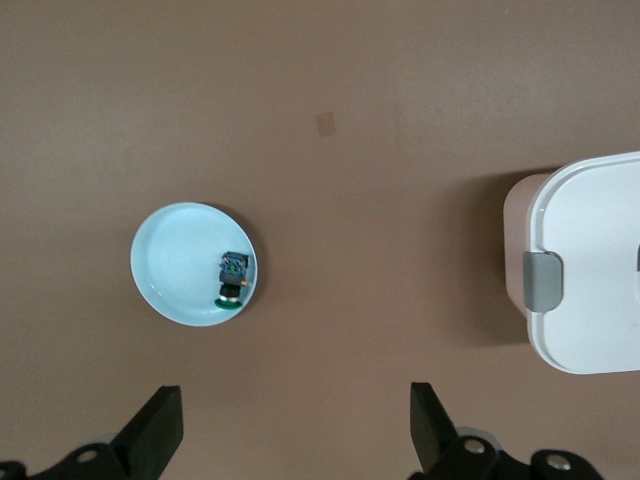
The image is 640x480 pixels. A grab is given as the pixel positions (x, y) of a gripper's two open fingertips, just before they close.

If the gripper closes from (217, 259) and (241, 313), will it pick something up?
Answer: Yes

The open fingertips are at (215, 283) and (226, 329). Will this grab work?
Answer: Yes

